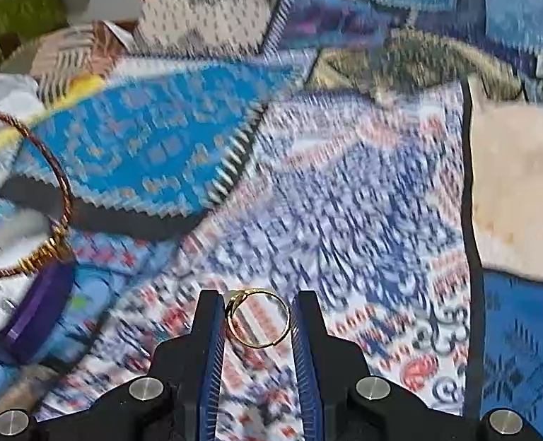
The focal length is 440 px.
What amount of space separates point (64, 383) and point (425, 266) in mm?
174

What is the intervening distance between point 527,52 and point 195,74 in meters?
0.459

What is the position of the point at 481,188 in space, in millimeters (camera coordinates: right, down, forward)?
(129, -18, 246)

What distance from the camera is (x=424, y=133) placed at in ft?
0.843

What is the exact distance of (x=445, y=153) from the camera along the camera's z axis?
252 mm

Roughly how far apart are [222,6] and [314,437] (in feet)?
2.104

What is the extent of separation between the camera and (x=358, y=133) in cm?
28.6

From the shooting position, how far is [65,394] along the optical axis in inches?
6.41

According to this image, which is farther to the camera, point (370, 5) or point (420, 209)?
point (370, 5)

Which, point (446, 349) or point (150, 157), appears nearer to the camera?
point (446, 349)

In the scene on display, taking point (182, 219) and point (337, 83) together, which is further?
point (337, 83)

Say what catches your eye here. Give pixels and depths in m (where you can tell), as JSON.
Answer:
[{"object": "bracelet", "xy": [3, 191]}, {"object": "gold ring", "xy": [259, 319]}, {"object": "purple heart-shaped box", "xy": [15, 309], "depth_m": 0.206}]

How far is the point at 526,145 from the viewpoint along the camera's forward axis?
0.275 meters

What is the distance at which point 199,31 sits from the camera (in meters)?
0.597

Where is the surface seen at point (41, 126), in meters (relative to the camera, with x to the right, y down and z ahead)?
(-0.218, -0.088, 0.367)

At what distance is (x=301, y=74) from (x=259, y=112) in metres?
0.131

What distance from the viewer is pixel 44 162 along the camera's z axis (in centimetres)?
33.3

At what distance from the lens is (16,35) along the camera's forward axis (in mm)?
1105
